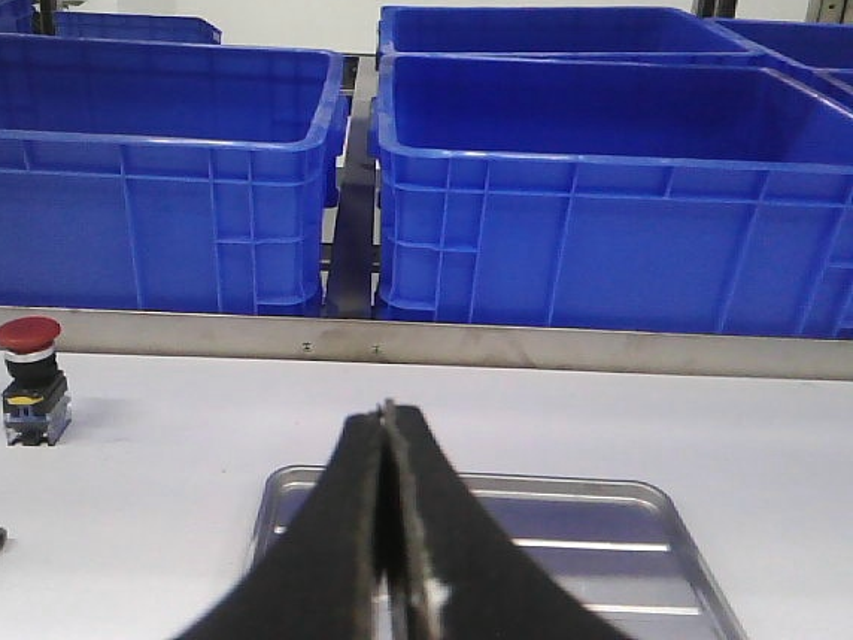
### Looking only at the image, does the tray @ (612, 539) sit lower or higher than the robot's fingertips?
lower

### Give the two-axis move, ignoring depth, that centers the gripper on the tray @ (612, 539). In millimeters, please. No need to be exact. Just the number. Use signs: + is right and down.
[130, 213]

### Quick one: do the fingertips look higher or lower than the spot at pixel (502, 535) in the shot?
higher

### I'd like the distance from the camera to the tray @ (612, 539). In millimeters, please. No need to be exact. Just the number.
406

